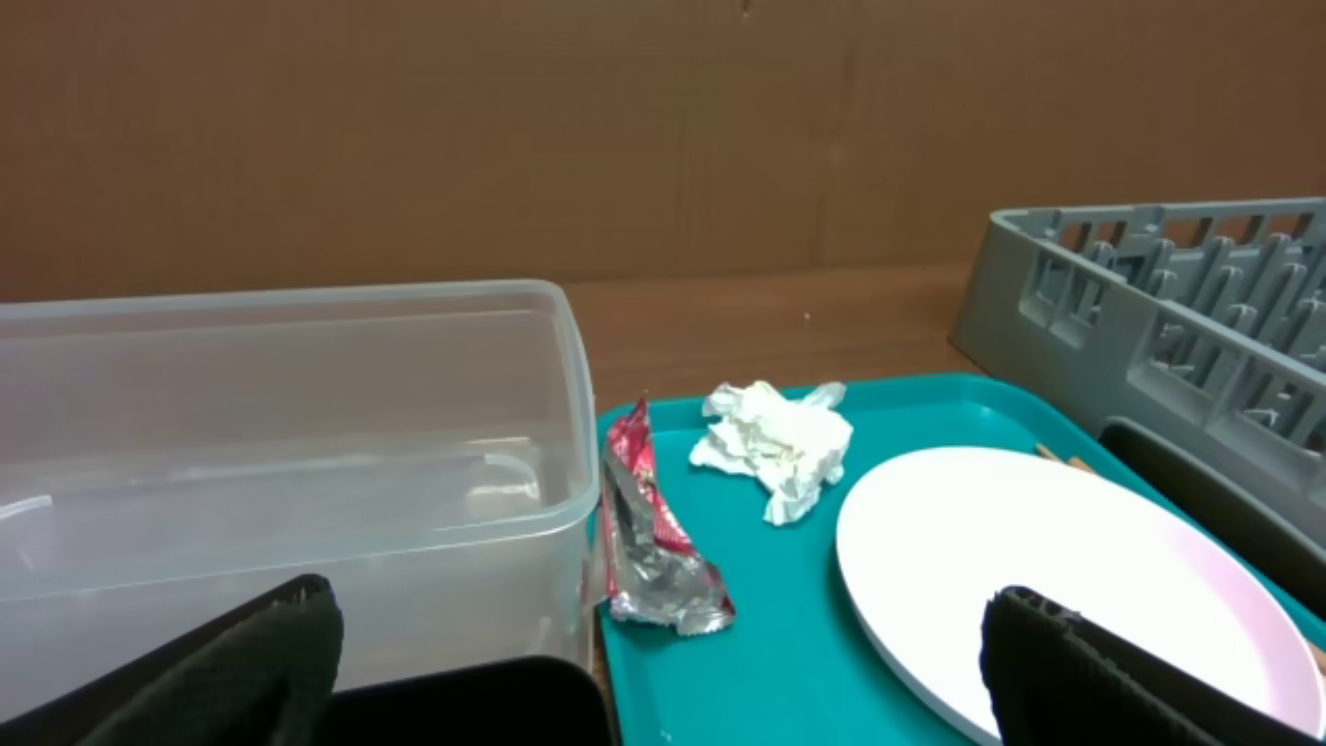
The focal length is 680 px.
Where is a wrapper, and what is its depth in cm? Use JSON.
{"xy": [645, 543], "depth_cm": 30.0}
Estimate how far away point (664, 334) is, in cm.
53.2
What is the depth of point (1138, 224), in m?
0.535
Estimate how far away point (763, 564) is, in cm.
32.5
